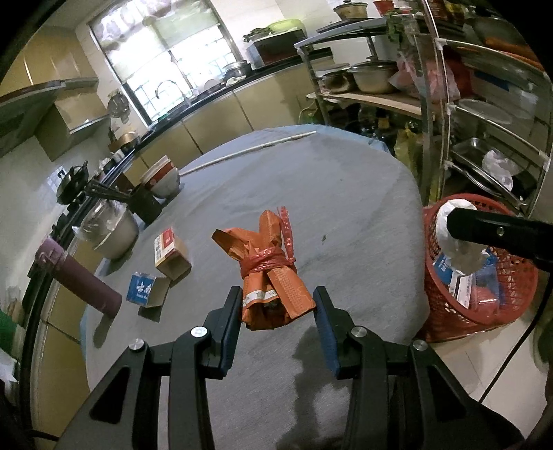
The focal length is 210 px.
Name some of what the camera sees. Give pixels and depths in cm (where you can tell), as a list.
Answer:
- steel pot (111, 227): 43.5 cm
- metal shelf rack (477, 114)
- red mesh basket (512, 287)
- purple flask (83, 282)
- tissue wad (462, 255)
- long white rod (249, 150): 56.2 cm

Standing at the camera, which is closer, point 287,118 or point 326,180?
point 326,180

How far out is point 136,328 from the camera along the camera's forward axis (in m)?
0.294

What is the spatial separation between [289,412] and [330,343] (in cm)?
14.1

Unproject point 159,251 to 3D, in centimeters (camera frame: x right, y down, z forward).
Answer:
(-20.0, 2.4, 32.5)

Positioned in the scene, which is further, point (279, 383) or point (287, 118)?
point (287, 118)

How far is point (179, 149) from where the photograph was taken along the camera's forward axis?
1.397m

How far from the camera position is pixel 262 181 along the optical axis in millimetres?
424

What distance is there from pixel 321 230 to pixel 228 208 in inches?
8.01

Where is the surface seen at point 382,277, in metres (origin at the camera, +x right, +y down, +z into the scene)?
(0.114, 0.042, 0.204)

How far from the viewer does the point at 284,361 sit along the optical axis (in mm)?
188

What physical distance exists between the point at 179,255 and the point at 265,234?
0.244 m

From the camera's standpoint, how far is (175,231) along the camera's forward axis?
0.441m

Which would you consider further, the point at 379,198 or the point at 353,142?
the point at 353,142

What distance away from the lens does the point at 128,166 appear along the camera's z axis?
1.139 meters

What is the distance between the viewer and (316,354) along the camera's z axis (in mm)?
182

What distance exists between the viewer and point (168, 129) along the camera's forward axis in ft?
4.217

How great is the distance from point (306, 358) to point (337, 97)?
0.958 m
